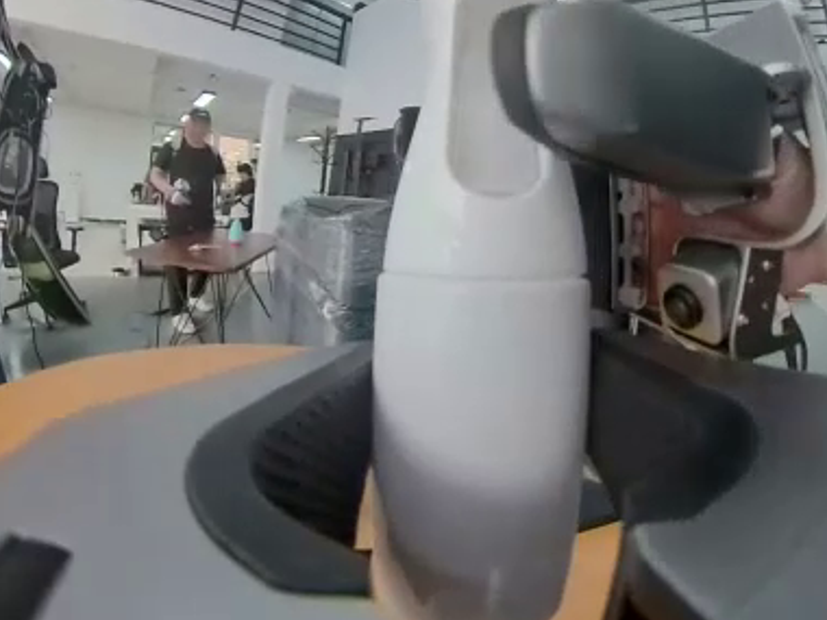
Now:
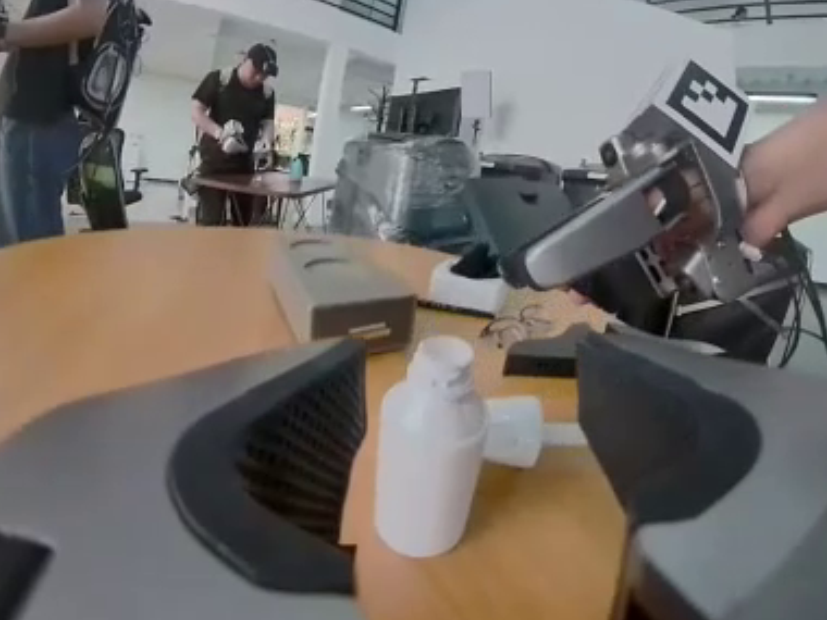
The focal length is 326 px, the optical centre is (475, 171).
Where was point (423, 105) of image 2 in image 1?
[367, 147]
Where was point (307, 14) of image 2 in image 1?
[248, 50]
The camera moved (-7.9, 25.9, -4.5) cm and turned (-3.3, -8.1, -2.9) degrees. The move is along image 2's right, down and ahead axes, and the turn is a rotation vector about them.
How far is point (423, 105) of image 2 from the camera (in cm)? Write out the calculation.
In image 1: (367, 147)
Lens distortion: small
With the camera's turn undone = (367, 147) rotated by (3.3, 8.1, 2.9) degrees = (417, 125)
Disparity in y = 125 - 105 = 20 px
Pixels from centre = 125 - 171 = -46 px
Depth = (focal length * move down - pixels from centre * move ahead) / disparity = (326 * 25.9 - (-46) * (-4.5)) / 20 = (8443.4 - 207) / 20 = 8236.4 / 20 = 411.8 cm
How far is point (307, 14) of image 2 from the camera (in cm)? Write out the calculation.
In image 1: (248, 50)
Lens distortion: too large to triangulate
Estimated depth ~ 461.2 cm
